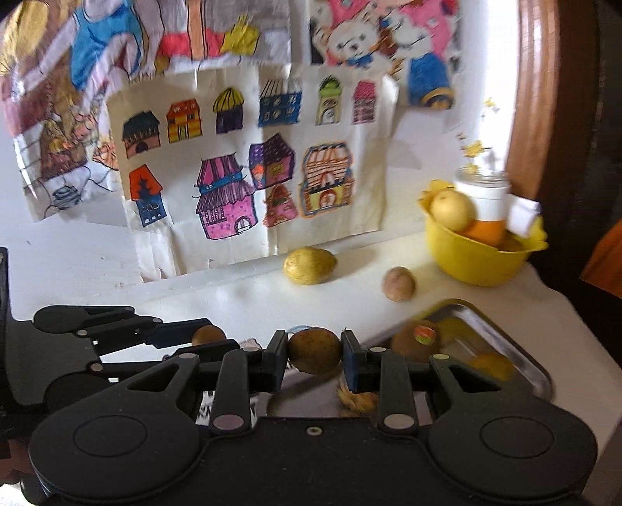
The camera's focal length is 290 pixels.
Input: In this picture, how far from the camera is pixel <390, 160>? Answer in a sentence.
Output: Measured from the camera, pixel <390, 160> is 415 millimetres away.
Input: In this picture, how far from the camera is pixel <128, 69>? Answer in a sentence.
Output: Measured from the camera, pixel <128, 69> is 213 millimetres away.
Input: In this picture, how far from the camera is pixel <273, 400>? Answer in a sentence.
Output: Measured from the camera, pixel <273, 400> is 270 millimetres away.
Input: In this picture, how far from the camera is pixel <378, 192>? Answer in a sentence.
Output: Measured from the camera, pixel <378, 192> is 437 millimetres away.
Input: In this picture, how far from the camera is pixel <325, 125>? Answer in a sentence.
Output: Measured from the camera, pixel <325, 125> is 344 millimetres away.
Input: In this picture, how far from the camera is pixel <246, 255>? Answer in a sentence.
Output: Measured from the camera, pixel <246, 255> is 401 millimetres away.
